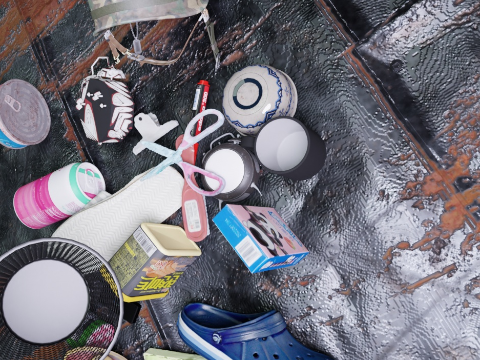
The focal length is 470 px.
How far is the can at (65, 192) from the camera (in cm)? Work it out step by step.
Edges: (16, 215), (102, 175)
Actual size ≈ 17.6 cm
Size in pixels = √((102 - 16)² + (215 - 175)²) = 95 px
Depth = focal length · actual size / size in pixels = 470 · 17.6 / 95 = 87.1 cm
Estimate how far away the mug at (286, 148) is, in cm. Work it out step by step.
Edges: (264, 123), (315, 174)
Actual size ≈ 10.3 cm
Size in pixels = √((315 - 264)² + (174 - 123)²) = 72 px
Depth = focal length · actual size / size in pixels = 470 · 10.3 / 72 = 67.2 cm
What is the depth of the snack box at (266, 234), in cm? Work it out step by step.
Edges: (229, 204), (281, 267)
Actual size ≈ 11.1 cm
Size in pixels = √((281 - 229)² + (267 - 204)²) = 82 px
Depth = focal length · actual size / size in pixels = 470 · 11.1 / 82 = 63.6 cm
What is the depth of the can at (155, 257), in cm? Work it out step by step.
Edges: (184, 230), (124, 301)
Actual size ≈ 14.4 cm
Size in pixels = √((184 - 124)² + (301 - 230)²) = 93 px
Depth = focal length · actual size / size in pixels = 470 · 14.4 / 93 = 72.8 cm
